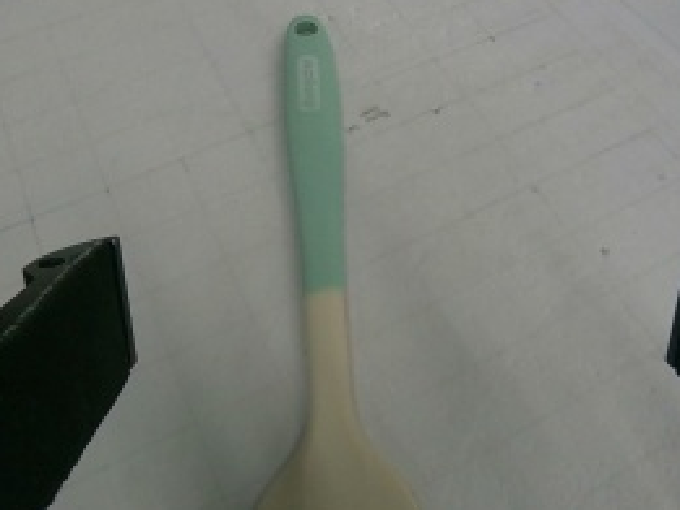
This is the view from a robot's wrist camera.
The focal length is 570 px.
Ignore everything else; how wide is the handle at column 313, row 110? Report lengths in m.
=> about 0.017 m
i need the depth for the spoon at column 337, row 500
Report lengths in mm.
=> about 135 mm
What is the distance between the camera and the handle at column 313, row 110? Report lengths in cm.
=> about 19.0 cm
